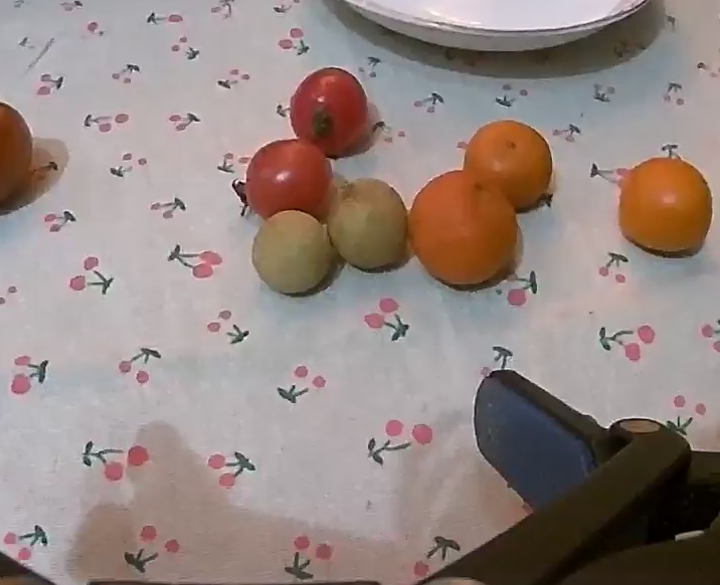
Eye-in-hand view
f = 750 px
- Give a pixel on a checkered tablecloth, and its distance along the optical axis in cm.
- I can't answer that: there isn't a checkered tablecloth in the photo.
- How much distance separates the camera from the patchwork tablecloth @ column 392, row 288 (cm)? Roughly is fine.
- There isn't a patchwork tablecloth in this view.
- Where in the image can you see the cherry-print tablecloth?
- column 188, row 408
